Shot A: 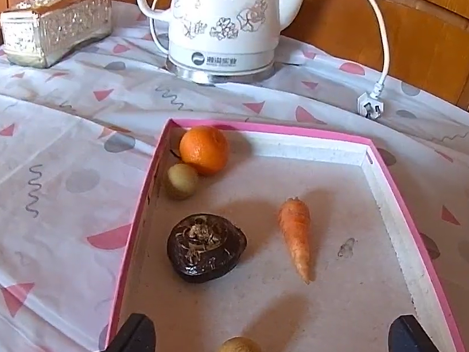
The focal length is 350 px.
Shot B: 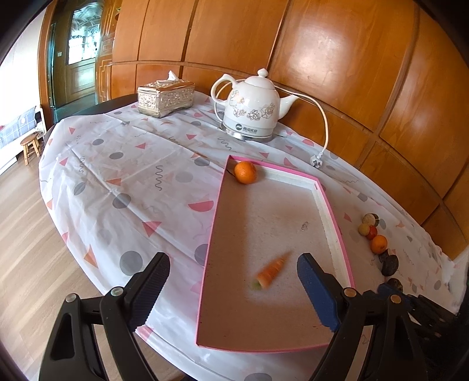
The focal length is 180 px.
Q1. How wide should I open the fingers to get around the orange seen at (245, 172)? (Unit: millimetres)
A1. 39 millimetres

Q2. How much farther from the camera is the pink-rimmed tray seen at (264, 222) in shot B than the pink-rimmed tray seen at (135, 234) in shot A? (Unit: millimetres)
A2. 60 millimetres

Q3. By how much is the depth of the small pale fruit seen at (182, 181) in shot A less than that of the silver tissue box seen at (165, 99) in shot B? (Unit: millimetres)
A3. 193 millimetres

